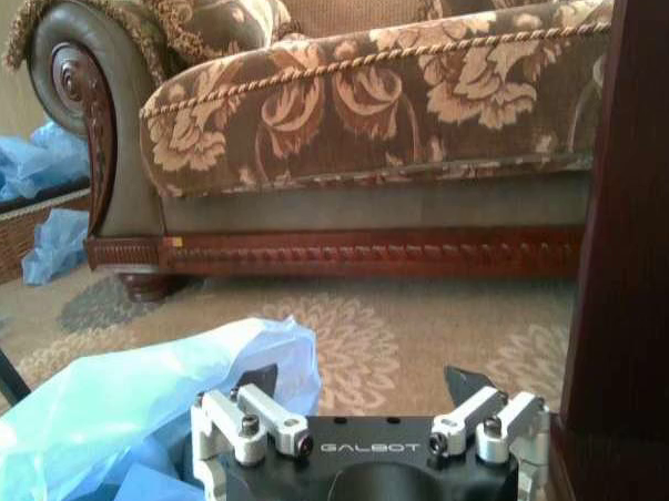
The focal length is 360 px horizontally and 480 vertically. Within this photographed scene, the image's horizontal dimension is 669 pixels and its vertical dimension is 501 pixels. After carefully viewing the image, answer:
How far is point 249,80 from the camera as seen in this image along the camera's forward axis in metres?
0.749

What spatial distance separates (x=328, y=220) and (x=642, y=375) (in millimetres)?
605

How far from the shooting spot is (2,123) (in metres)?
2.044

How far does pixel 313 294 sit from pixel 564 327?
1.963 ft

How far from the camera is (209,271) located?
96.4 cm

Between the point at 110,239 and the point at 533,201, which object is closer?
the point at 533,201

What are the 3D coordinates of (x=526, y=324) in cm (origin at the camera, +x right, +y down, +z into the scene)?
(42.4, 12.2, 78.6)

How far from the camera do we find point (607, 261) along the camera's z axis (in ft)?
1.313

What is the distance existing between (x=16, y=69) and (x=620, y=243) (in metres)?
1.219

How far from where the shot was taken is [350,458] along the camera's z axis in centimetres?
12.9

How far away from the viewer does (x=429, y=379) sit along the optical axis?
0.693 m

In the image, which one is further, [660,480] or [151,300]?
[151,300]

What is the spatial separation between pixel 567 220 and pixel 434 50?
1.287ft

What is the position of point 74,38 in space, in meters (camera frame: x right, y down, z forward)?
(-0.613, -0.376, 0.859)

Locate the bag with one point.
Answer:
(127, 416)

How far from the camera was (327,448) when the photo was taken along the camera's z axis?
131 mm

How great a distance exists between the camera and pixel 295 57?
0.734 meters

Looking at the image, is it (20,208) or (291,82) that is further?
(20,208)
